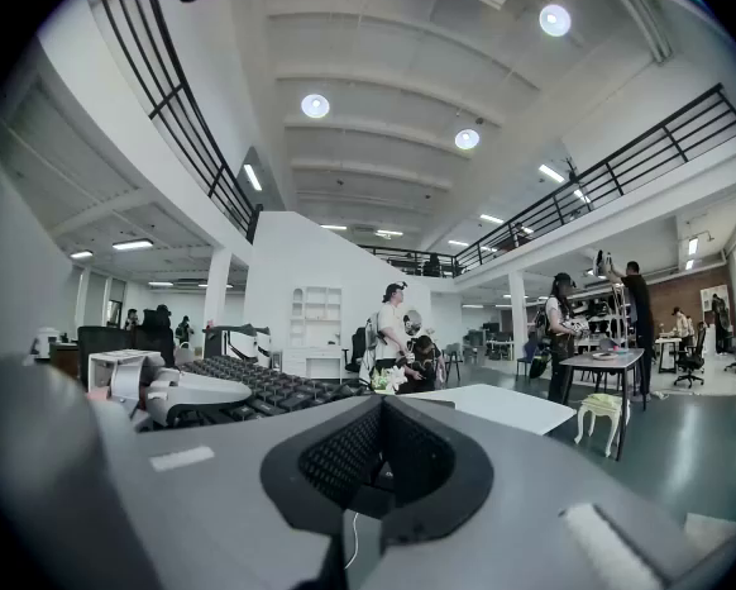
**Give me the depth of the desk at <507, 407>. Report lengths in feet.**
around 1.9 ft

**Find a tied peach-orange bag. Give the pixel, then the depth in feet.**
I can't tell, because I don't see any tied peach-orange bag.

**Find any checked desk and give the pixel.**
No checked desk in view, so I can't say.

